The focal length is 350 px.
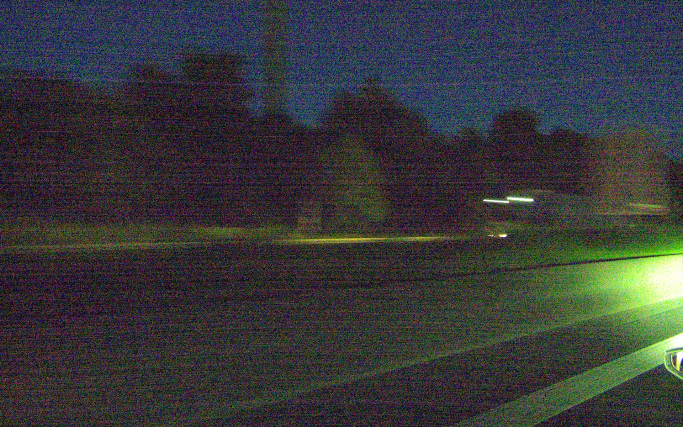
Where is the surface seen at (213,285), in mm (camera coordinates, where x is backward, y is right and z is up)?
(-3088, -1153, -587)

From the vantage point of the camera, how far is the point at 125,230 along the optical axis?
21.2 metres

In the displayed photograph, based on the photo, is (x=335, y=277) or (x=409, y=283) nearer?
(x=335, y=277)

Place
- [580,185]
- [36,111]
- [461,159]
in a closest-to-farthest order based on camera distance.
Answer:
[36,111] → [461,159] → [580,185]

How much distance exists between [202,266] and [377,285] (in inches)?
70.8

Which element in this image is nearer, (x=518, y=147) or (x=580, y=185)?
(x=518, y=147)

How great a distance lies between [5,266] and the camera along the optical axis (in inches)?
134

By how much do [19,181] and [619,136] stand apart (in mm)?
30056

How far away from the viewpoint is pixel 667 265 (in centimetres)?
741

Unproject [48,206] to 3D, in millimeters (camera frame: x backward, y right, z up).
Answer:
(-20917, -17627, 553)

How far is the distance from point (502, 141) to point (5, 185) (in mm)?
56838

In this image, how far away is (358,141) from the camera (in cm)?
2893

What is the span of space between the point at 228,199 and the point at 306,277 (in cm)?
2326

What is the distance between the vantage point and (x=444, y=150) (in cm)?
4307

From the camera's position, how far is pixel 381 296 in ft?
11.8

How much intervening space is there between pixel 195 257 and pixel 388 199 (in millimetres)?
33098

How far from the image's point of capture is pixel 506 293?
15.1 feet

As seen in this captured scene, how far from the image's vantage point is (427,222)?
34711 millimetres

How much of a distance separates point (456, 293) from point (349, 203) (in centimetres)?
2330

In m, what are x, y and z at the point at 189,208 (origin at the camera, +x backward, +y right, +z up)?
(-25.29, -11.13, 0.51)

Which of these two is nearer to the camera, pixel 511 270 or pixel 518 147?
pixel 511 270

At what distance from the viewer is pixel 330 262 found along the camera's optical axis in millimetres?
3687

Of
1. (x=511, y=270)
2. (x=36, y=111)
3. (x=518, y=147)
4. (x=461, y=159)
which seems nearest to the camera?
(x=511, y=270)
